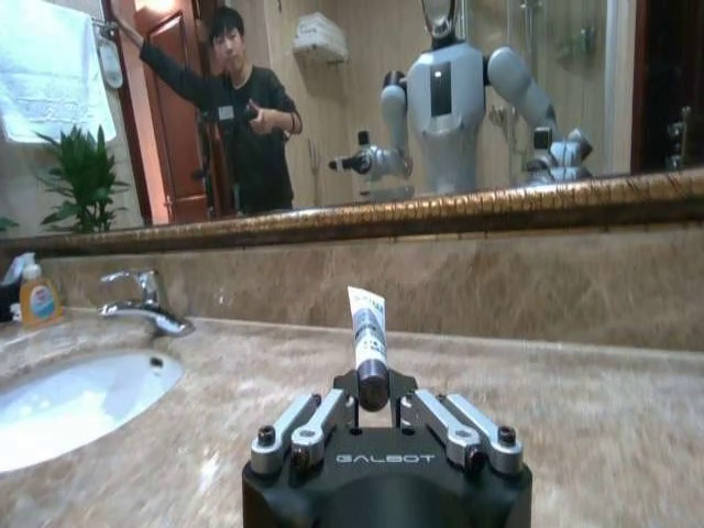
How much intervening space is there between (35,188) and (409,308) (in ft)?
5.445

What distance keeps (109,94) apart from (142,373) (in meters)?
1.394

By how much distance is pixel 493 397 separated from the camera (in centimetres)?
44.4

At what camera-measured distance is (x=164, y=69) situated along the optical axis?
1766 millimetres

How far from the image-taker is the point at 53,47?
145.5 cm

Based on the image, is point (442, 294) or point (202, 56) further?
point (202, 56)

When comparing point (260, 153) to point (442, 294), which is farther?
point (260, 153)

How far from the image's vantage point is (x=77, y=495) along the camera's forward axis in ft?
1.319

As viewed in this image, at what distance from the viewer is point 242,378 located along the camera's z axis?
1.917 ft

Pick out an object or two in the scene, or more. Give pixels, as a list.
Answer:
- tube [366,328]

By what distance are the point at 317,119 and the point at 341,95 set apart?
431 mm

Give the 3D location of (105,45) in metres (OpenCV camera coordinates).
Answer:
(-1.166, -0.793, 1.653)

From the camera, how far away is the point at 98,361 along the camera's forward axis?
0.808 m

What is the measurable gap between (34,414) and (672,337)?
1.065 m

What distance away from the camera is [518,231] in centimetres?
52.1

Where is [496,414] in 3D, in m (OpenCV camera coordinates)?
(0.166, 0.125, 0.418)

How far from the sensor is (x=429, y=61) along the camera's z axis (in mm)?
1285

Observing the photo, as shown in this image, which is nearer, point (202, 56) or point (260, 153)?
point (260, 153)
